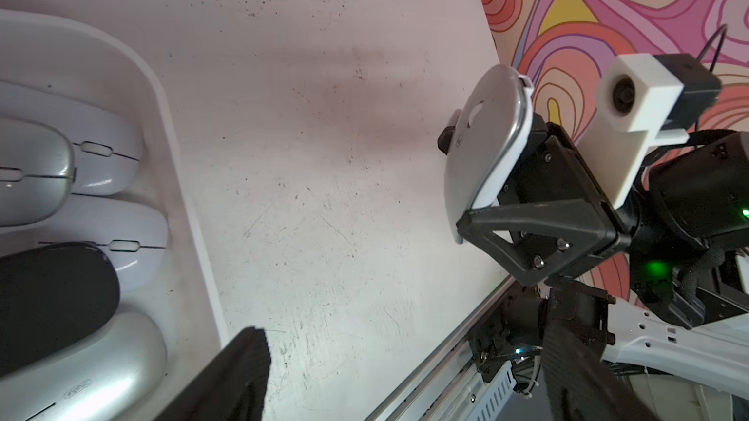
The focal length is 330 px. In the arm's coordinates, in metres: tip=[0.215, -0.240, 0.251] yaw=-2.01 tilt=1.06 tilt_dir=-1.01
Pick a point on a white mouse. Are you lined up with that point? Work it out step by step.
White mouse: at (127, 228)
Going straight down, the gripper lands at: (208, 314)
Offset right in the picture ≈ -0.064 m
Offset up in the picture ≈ 0.053 m
Picture right, in the arm's axes = (cos(yaw), sin(yaw)) = (cos(-2.01), sin(-2.01)) = (-0.425, -0.905)
Picture up, in the arm's axes = (-sin(yaw), cos(yaw)) = (0.905, -0.425)
Move = offset right · picture right + offset up · picture up = -0.064 · (-0.425, -0.905) + 0.053 · (0.905, -0.425) = (0.075, 0.035) m
New position = tip + move = (0.215, -0.240) + (0.075, 0.035) = (0.290, -0.205) m
Distance to move = √(0.075² + 0.035²) = 0.083 m
Lined up (within 0.02 m)? 0.083 ≥ 0.02, so no
